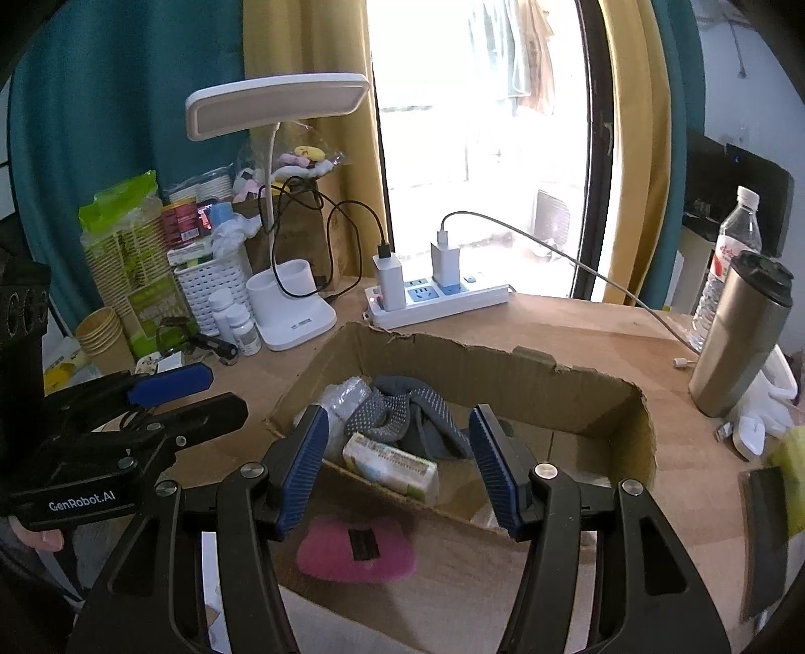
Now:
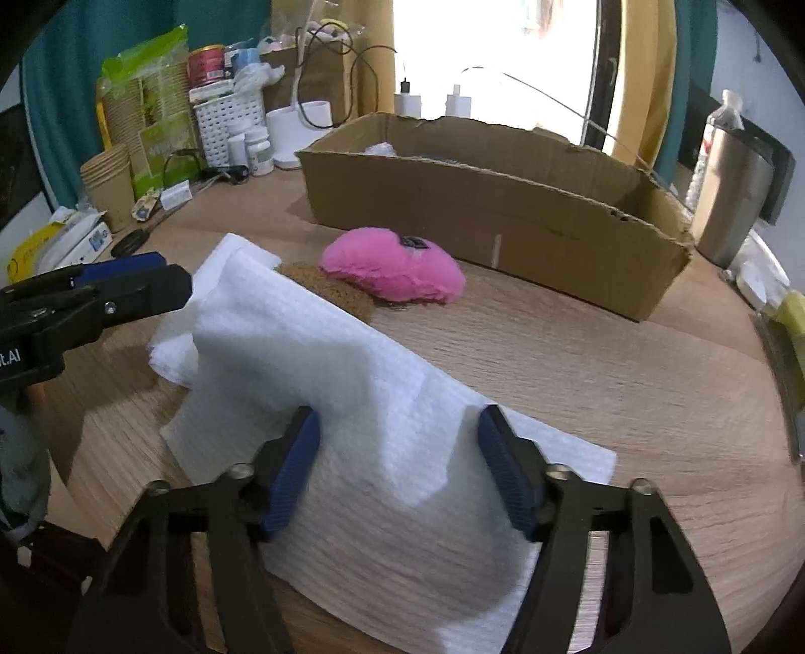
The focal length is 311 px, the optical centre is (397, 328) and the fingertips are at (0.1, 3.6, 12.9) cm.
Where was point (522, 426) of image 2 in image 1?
out of view
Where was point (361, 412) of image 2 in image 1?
out of view
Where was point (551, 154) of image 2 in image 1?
[533, 378]
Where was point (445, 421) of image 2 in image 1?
out of view
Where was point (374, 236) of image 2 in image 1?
[334, 551]
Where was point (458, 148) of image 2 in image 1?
[434, 368]
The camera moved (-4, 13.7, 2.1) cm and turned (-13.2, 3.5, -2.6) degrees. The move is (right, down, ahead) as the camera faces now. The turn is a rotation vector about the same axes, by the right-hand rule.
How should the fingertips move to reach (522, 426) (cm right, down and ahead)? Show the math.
Match in image 1: out of view, so can't triangulate
Depth ≈ 11.4 cm
Right of the camera ≈ 5.0 cm
Down from the camera ≈ 4.0 cm
From the fingertips = (right, down, depth) − fingertips = (5.0, 4.0, 11.4) − (0.1, 3.6, 12.9) = (4.9, 0.4, -1.5) cm
Between the fingers? maybe
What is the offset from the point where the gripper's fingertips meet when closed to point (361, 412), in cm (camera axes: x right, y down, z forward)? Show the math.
Match in image 1: out of view, so can't triangulate
Depth ≈ 11.5 cm
Right of the camera = (x − centre x) × depth ÷ focal length = (361 − 397) × 11.5 ÷ 311 = -1.3 cm
Down from the camera = (y − centre y) × depth ÷ focal length = (412 − 328) × 11.5 ÷ 311 = 3.1 cm
From the fingertips = (right, down, depth) − fingertips = (-1.3, 3.1, 11.5) − (0.1, 3.6, 12.9) = (-1.4, -0.5, -1.4) cm
Between the fingers? yes
